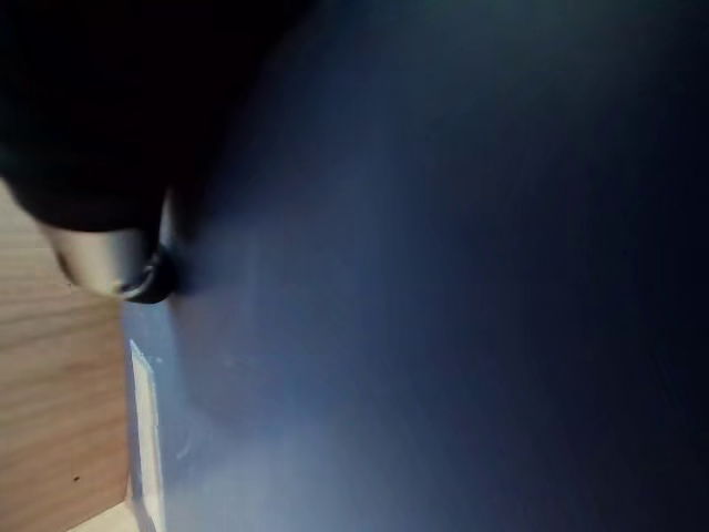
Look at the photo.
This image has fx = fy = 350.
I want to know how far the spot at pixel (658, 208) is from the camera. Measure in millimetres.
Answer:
28
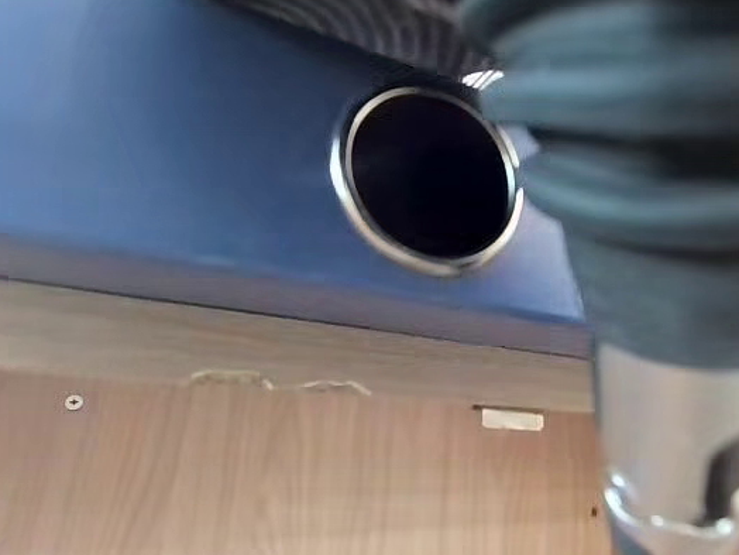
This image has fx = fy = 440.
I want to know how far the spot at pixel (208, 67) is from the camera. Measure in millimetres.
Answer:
108
